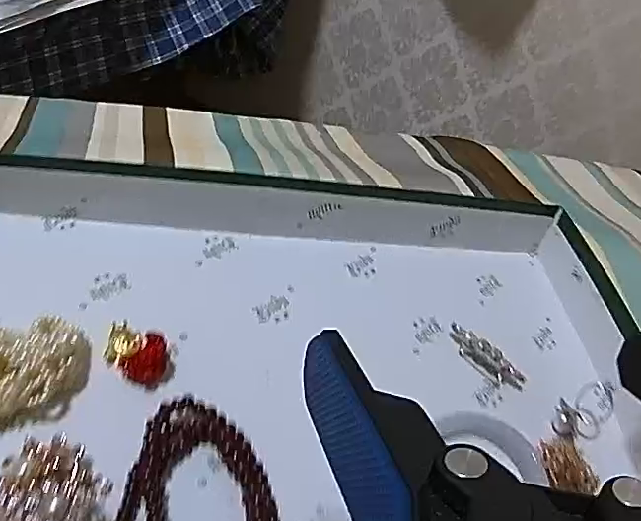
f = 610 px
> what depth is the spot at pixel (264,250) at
I'd say 30.2 cm.
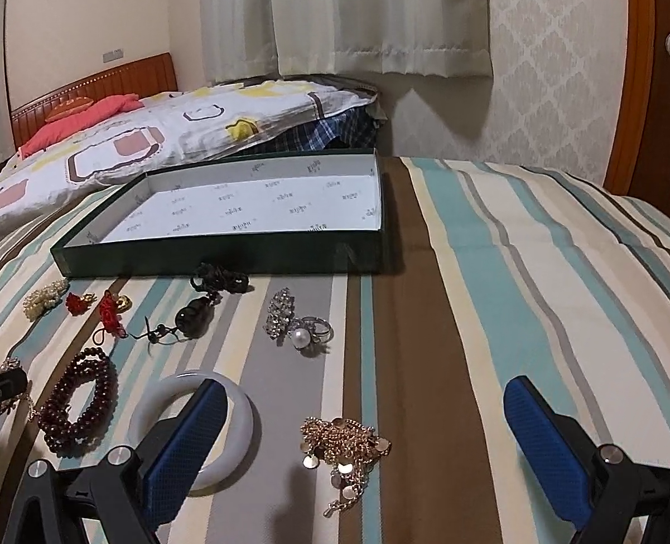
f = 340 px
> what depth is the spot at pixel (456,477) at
I'd say 12.4 cm.
